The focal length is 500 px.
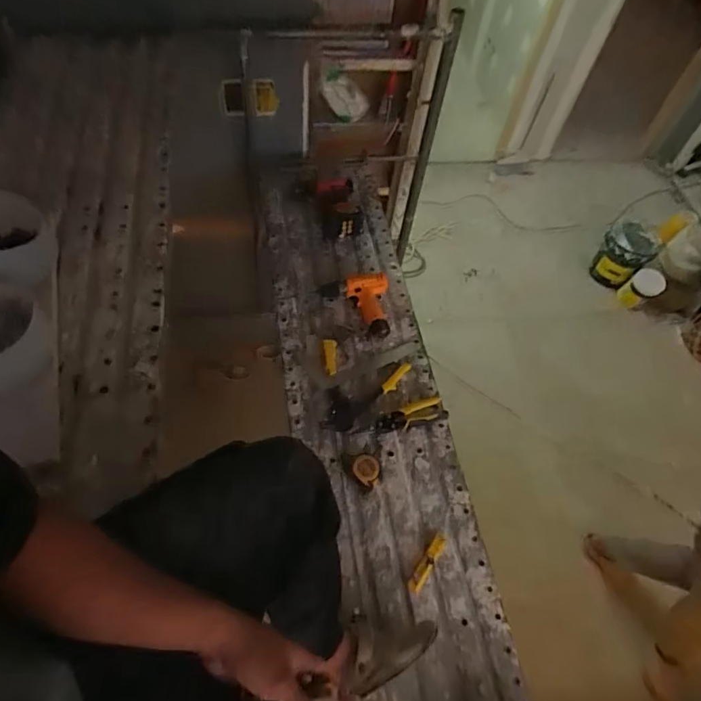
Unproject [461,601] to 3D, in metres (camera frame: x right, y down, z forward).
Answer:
(0.222, 0.504, 1.009)

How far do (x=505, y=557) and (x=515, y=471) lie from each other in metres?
0.460

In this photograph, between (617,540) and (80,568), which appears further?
(617,540)

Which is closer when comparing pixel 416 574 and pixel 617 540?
pixel 416 574

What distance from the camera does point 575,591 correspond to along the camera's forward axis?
2.508m

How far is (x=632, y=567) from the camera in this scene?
80.68 inches

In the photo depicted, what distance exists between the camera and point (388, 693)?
3.017ft

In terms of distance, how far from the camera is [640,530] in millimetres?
2421

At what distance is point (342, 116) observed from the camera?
1.798m

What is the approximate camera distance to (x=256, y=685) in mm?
451

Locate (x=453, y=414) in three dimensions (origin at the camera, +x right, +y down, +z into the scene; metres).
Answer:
(0.530, 0.333, 2.622)

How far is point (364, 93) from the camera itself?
169.2 centimetres

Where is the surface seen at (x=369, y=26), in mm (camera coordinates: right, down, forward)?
(53, -904, 1413)

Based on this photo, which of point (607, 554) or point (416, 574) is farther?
point (607, 554)

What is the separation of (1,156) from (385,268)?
95.7 centimetres

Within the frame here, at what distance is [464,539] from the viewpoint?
106.7 cm

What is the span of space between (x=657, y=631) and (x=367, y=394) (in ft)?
5.133

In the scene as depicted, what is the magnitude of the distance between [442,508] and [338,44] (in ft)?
4.565

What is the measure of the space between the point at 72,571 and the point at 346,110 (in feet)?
5.640

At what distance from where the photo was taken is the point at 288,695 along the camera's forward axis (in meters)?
0.451

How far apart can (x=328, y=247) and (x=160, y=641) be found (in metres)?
1.252

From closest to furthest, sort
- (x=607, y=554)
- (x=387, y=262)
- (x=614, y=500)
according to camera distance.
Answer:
(x=387, y=262) → (x=607, y=554) → (x=614, y=500)

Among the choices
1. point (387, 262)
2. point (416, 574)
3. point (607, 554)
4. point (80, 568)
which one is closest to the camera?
point (80, 568)
